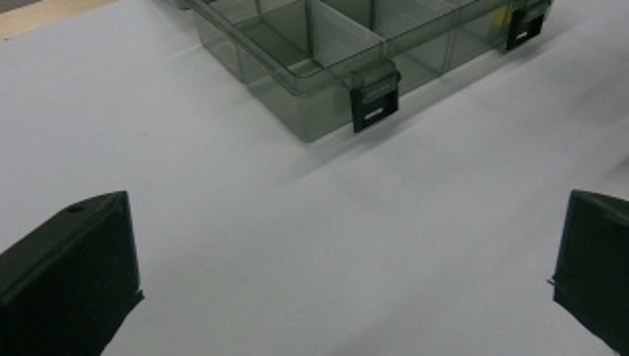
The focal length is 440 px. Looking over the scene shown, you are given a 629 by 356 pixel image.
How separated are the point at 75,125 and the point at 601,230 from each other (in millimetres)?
250

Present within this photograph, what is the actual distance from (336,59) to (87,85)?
154 mm

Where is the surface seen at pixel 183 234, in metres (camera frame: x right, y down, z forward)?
(-0.057, 0.024, 0.189)

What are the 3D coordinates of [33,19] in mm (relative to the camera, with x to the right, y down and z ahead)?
(-242, -137, 370)

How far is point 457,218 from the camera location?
19.0cm

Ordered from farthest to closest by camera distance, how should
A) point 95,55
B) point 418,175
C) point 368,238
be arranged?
point 95,55, point 418,175, point 368,238

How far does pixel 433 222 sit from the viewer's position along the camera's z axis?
0.189 metres

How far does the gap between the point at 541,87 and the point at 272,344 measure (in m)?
0.204

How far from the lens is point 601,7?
305mm

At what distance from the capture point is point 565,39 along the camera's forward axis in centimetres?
27.9

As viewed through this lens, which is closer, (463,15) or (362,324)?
(362,324)

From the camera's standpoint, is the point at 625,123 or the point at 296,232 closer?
the point at 296,232

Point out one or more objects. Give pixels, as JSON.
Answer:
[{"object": "box", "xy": [358, 25]}]

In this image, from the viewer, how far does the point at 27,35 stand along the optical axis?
0.309 meters

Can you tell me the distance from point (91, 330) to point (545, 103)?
24.1 cm

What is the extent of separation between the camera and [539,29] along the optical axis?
26.4 centimetres

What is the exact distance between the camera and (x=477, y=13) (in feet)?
0.752

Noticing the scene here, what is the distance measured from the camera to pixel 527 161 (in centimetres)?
21.0
